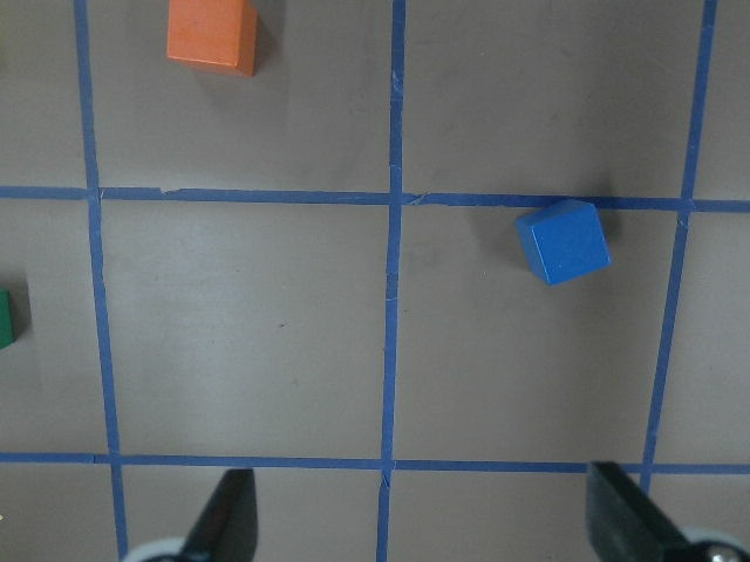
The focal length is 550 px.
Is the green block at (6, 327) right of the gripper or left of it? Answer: Confirmed: left.
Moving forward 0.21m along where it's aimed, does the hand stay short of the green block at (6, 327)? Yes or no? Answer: Yes.
